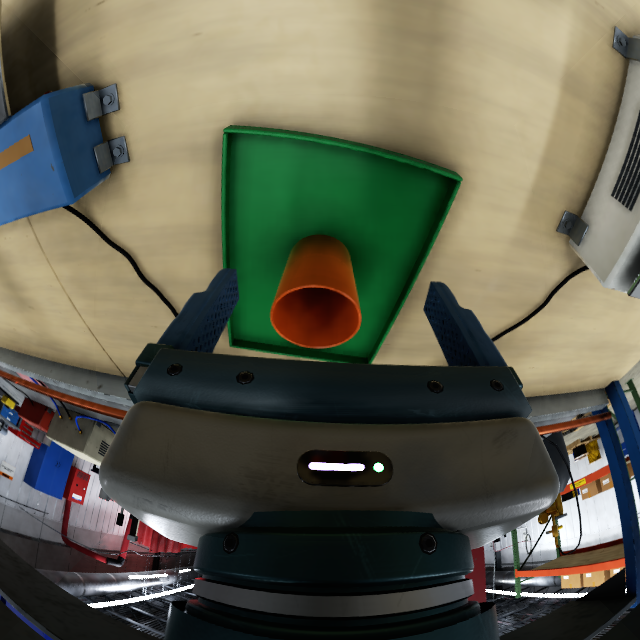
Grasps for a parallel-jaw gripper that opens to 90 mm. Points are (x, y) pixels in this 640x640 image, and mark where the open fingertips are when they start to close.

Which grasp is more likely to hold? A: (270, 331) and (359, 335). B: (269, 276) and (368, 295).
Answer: B

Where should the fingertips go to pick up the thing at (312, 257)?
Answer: [[266, 291], [368, 298]]

